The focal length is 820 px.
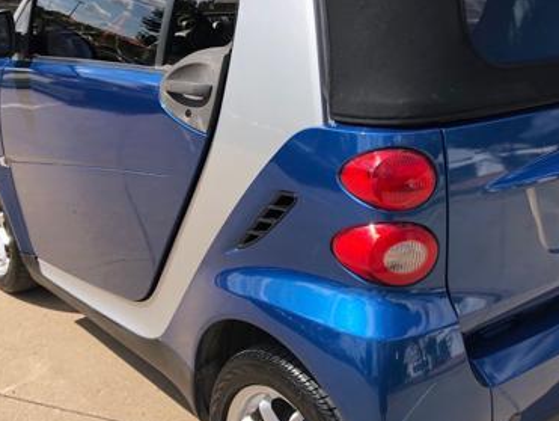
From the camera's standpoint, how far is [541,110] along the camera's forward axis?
2.01 m

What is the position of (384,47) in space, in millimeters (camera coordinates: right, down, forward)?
(243, -374, 1881)

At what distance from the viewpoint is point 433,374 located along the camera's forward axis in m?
1.83

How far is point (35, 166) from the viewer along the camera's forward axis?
3.28 m

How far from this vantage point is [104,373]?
3384mm

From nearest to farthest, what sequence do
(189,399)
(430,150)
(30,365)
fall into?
(430,150) < (189,399) < (30,365)

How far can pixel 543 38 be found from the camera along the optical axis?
210 cm

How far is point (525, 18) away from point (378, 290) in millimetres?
815

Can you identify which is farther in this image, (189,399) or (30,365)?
(30,365)

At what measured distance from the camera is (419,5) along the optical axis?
6.20ft

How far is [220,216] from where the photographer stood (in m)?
2.23

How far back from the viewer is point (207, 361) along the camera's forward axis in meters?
2.44

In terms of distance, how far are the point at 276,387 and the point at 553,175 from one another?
0.87 m

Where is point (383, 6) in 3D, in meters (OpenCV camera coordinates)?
(0.24, -0.47, 1.90)

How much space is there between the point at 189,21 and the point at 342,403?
4.05ft

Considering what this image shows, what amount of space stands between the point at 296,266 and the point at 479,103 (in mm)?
585

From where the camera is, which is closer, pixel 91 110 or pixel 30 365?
pixel 91 110

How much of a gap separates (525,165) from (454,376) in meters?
0.54

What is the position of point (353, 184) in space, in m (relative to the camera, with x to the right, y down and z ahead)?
(0.17, -0.06, 1.85)

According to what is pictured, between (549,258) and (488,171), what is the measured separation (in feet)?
1.12

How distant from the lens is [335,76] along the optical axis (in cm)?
190

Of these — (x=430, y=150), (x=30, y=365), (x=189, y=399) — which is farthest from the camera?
(x=30, y=365)

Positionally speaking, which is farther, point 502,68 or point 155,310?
point 155,310
